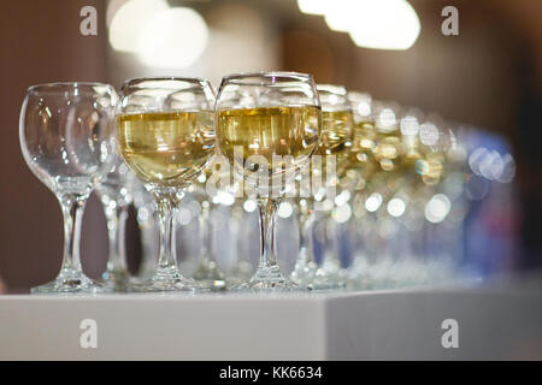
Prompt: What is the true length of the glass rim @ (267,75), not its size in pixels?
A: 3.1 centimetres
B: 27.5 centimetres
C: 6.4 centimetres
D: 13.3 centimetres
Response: C: 6.4 centimetres

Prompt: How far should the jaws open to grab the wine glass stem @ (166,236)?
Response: 0.9 centimetres

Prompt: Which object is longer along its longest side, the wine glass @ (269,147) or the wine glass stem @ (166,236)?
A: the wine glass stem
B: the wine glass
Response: B: the wine glass

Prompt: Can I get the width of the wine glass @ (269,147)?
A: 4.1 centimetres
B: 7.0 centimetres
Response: B: 7.0 centimetres

